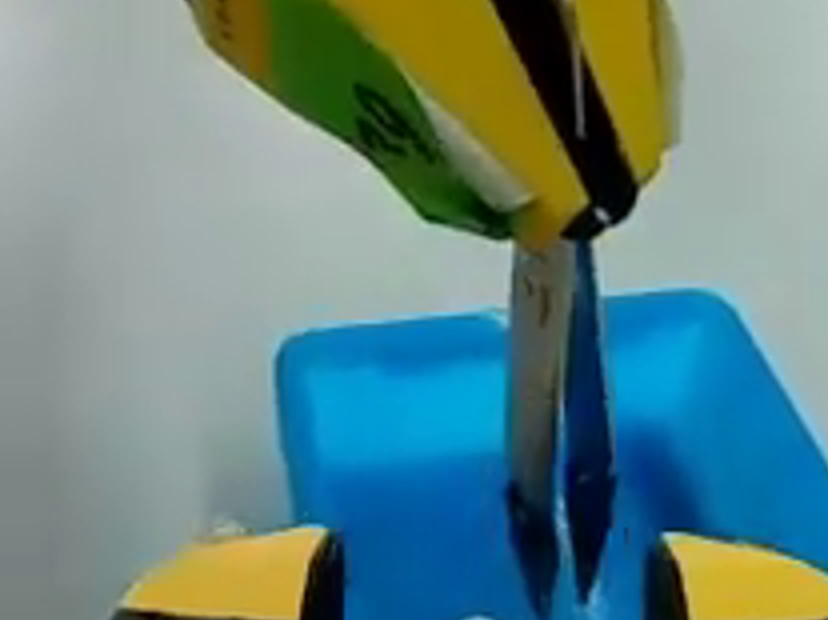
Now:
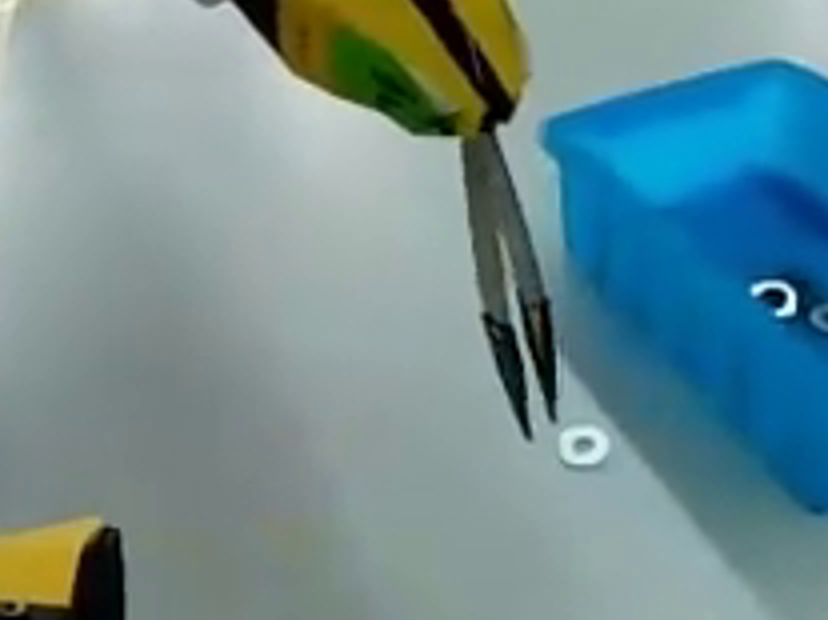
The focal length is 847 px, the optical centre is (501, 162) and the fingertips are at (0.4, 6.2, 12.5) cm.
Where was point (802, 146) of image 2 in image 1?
[702, 416]
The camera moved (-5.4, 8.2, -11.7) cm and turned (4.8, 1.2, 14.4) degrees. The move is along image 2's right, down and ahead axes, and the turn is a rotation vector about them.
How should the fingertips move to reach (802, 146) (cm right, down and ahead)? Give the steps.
In image 1: (702, 416)
Lens distortion: large, but it mostly cancels out here
Corrected for the turn = (702, 416) rotated by (-4.8, -1.2, -14.4) degrees = (755, 435)
Disparity in y = 435 - 146 = 289 px
Pixels from centre = 435 - 162 = 273 px
Depth = (focal length * move down - pixels from centre * move ahead) / disparity = (847 * 8.2 - 273 * (-11.7)) / 289 = (6945.4 - (-3194.1)) / 289 = 10139.5 / 289 = 35.1 cm
Right of the camera ≈ 13.1 cm
Down from the camera ≈ -0.7 cm
Offset = (right, down, depth) - fingertips = (13.1, -0.7, 35.1) - (0.4, 6.2, 12.5) = (12.7, -6.9, 22.6) cm
If I closed now, would that point be between the fingertips? no
